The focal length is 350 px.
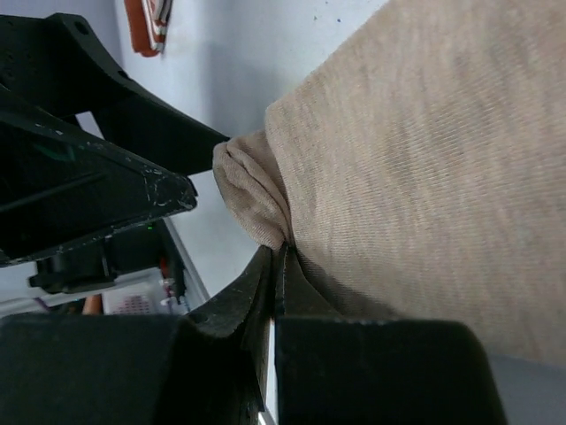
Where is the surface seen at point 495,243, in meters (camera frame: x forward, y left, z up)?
(0.065, -0.039, -0.006)

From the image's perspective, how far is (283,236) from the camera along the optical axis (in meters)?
0.140

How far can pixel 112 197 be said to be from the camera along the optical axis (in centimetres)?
13.9

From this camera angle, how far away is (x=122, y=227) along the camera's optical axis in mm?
144

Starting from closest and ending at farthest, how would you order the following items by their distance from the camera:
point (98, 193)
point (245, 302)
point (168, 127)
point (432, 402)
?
1. point (432, 402)
2. point (245, 302)
3. point (98, 193)
4. point (168, 127)

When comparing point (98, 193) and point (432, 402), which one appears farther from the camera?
point (98, 193)

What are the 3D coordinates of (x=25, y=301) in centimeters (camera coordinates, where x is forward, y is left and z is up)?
(39.1, 30.2, -10.3)

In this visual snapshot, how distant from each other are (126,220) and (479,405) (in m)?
0.142

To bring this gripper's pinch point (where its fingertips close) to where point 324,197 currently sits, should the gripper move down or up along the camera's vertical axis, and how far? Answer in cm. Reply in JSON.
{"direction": "up", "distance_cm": 2.3}

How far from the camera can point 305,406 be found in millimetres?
29

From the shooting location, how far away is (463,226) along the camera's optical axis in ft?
0.231

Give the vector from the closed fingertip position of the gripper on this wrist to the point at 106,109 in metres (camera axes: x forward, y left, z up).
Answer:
(0.041, 0.096, 0.074)

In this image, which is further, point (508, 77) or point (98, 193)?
point (98, 193)

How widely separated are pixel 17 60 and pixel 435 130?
193mm

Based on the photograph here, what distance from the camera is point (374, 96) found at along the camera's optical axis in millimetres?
86

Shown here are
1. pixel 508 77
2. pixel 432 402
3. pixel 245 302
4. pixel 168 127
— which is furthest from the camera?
pixel 168 127

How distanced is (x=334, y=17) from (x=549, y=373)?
0.341ft

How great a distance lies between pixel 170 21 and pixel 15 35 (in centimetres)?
13.0

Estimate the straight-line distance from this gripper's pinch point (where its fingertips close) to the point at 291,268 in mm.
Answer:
37

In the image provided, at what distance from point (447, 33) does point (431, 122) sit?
1.7 cm

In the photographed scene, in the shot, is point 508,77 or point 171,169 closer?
point 508,77

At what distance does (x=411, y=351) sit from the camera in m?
0.032

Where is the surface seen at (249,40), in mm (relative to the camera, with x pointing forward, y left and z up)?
(156, 18, 77)

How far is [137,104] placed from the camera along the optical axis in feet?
0.611

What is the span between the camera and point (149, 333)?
0.108ft

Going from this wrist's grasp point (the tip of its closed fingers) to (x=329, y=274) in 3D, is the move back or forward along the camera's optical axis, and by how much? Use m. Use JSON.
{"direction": "back", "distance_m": 0.034}

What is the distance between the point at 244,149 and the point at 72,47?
0.118 meters
